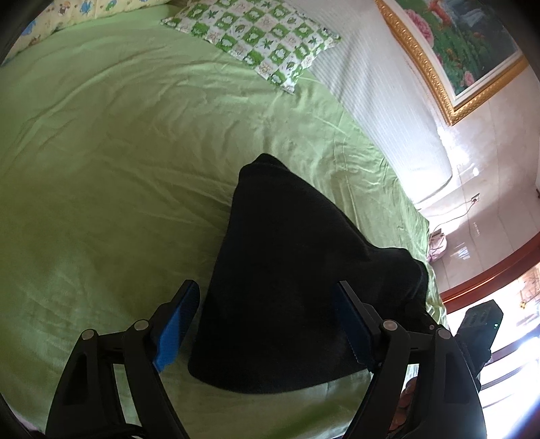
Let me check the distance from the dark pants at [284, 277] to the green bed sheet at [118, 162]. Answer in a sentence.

I get 5.7 in.

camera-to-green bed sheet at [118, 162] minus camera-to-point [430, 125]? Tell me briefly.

Something like -17.2 in.

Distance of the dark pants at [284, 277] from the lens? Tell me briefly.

4.5 in from the camera.

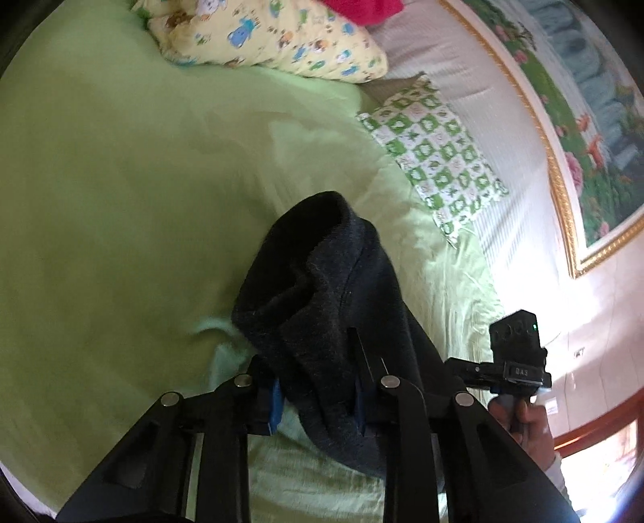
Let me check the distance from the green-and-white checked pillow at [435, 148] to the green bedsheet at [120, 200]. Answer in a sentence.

I get 21.7 in.

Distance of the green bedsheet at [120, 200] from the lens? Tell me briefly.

3.7 in from the camera.

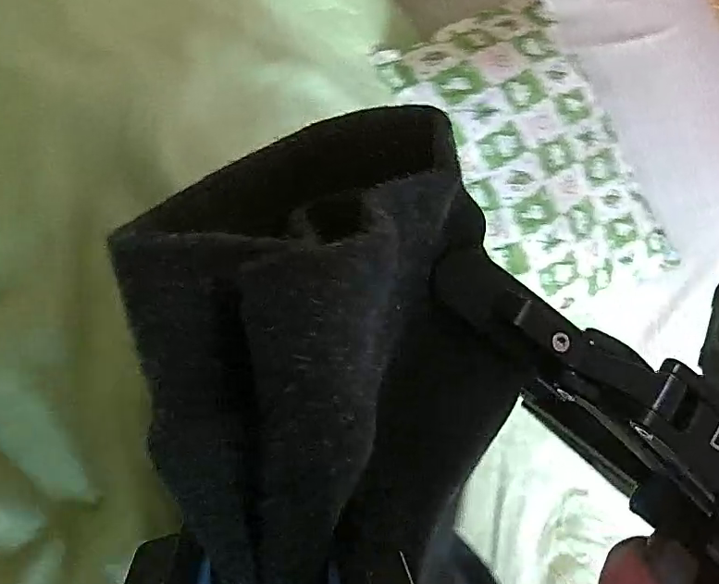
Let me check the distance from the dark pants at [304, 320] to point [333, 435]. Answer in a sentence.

I get 0.7 in.

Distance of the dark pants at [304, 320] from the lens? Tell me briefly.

3.1 in from the camera.

